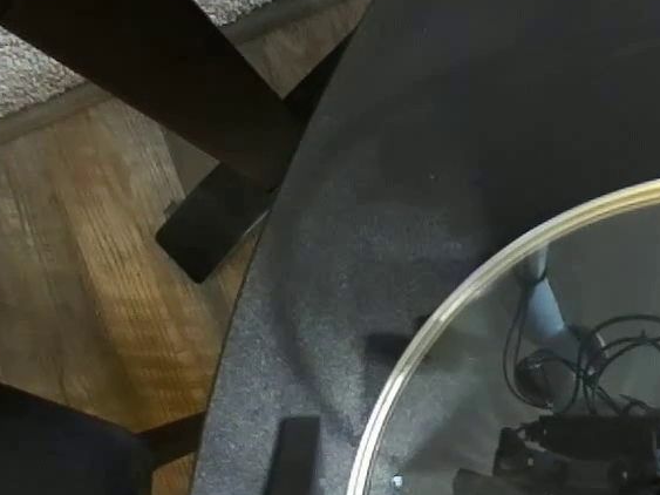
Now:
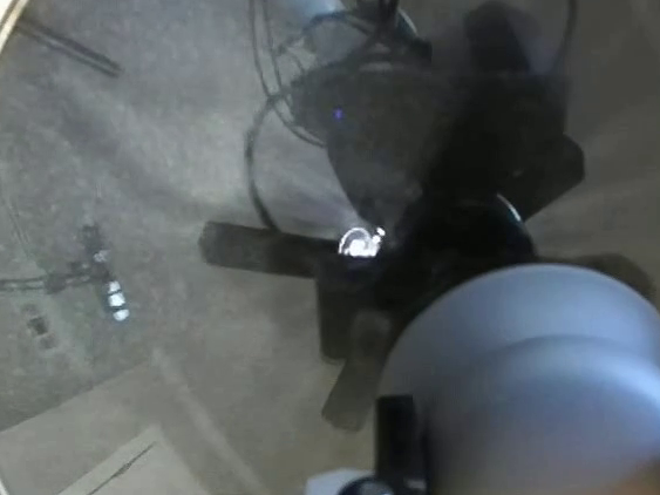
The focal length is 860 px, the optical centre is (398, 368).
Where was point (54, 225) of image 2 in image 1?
[442, 426]
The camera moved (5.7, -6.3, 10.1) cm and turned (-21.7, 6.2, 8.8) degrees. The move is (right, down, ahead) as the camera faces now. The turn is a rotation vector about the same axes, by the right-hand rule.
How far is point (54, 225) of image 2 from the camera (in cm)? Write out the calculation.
Same point in image 1: (442, 426)
Lens distortion: small
Corrected for the turn = (442, 426) rotated by (21.7, -6.2, -8.8) degrees = (331, 92)
Disparity in x = 331 - 54 = 277 px
Pixels from centre = 331 - 398 = -67 px
Depth = (focal length * move right - pixels from centre * move ahead) / disparity = (860 * 5.7 - (-67) * 10.1) / 277 = (4902 - (-676.7)) / 277 = 5578.7 / 277 = 20.1 cm
